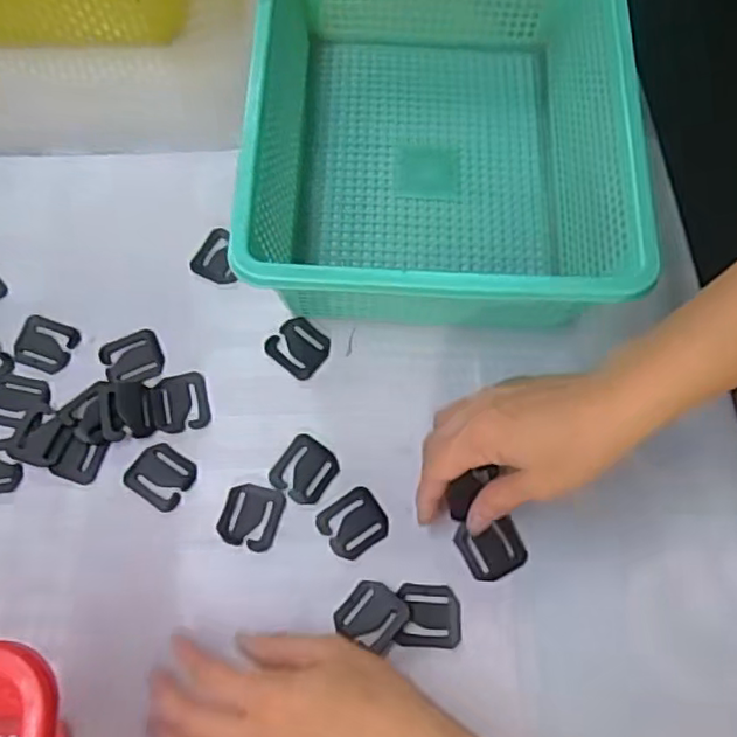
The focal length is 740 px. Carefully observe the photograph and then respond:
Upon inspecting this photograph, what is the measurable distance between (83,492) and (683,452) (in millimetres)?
376

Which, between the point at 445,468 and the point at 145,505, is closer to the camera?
the point at 445,468

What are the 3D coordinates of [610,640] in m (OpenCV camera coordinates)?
(0.140, 0.158, 0.434)

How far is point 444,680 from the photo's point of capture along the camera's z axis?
0.421 metres

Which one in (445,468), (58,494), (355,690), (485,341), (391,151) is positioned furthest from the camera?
(391,151)

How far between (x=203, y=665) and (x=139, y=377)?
192 millimetres

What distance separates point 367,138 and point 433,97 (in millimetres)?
67

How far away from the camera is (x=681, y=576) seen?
0.448 meters

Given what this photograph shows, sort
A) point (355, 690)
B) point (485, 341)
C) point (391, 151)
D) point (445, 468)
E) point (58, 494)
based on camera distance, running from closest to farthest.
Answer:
point (355, 690)
point (445, 468)
point (58, 494)
point (485, 341)
point (391, 151)

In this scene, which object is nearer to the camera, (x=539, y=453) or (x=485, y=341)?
(x=539, y=453)

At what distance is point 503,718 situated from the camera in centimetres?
41.3

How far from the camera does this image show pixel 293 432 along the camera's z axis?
0.477 meters

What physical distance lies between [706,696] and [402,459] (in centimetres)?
21.7

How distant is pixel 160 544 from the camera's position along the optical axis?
0.443 m

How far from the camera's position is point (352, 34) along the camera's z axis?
59.1cm

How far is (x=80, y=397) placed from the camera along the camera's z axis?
1.549 feet

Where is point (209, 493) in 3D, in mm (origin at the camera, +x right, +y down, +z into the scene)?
(-99, 78, 457)

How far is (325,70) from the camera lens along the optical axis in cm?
58.5

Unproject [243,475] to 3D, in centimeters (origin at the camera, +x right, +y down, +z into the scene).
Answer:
(-7.9, 6.8, 46.3)

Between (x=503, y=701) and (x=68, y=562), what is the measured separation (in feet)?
0.870

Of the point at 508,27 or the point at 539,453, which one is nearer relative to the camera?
the point at 539,453

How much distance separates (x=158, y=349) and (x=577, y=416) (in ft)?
0.901

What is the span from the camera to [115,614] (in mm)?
424
